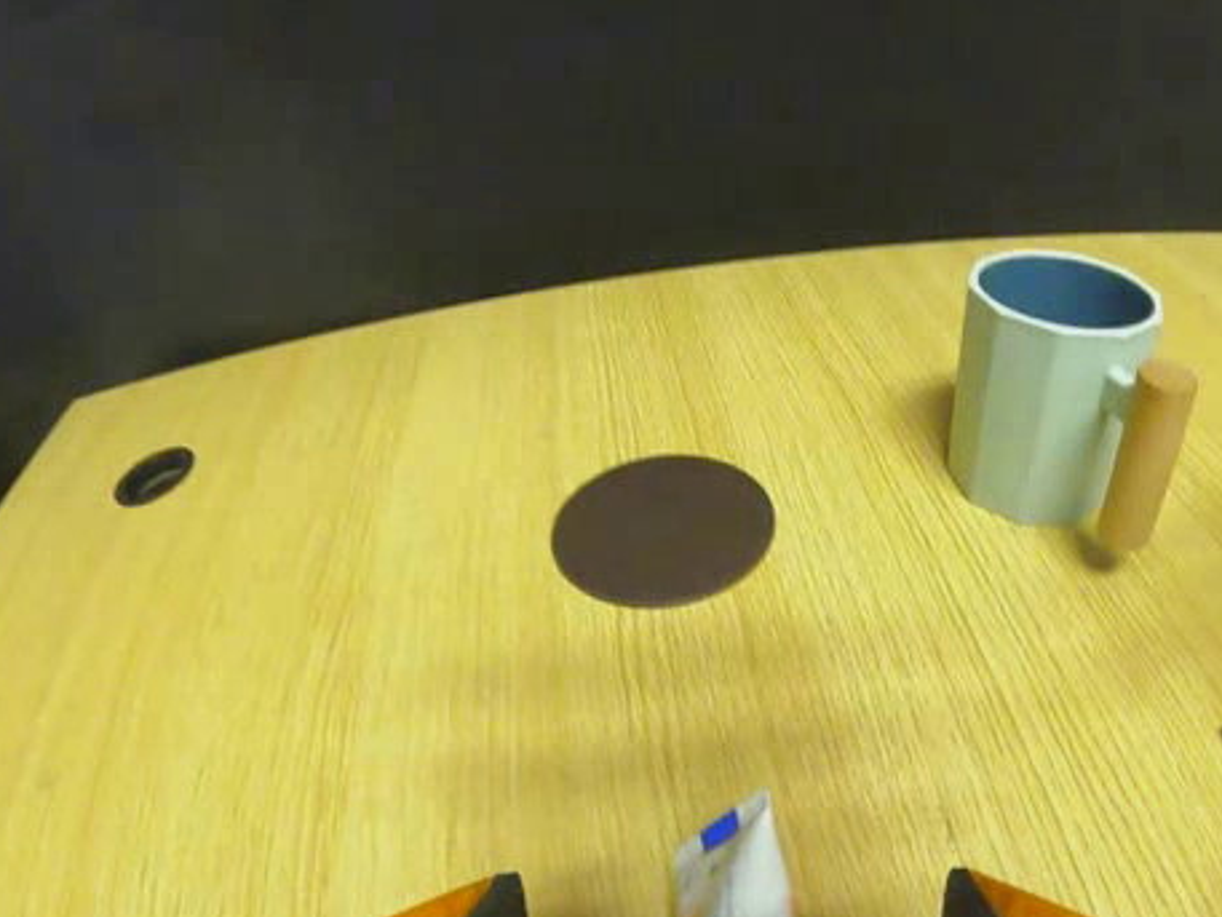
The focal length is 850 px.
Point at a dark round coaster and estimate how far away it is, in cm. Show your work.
Pixel: (659, 538)
Edges: (552, 530), (774, 530)
Size in the image = 774 - 552 = 222 px
Actual size ≈ 8.5 cm
Distance from the camera = focal length × actual size / size in the image = 850 × 8.5 / 222 = 32.5 cm
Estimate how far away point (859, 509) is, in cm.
31.7
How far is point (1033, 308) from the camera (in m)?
0.29
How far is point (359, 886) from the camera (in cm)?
21.1
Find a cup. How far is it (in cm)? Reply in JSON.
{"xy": [1062, 405], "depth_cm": 25.9}
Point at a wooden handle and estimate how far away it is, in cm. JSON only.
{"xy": [1169, 386], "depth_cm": 22.5}
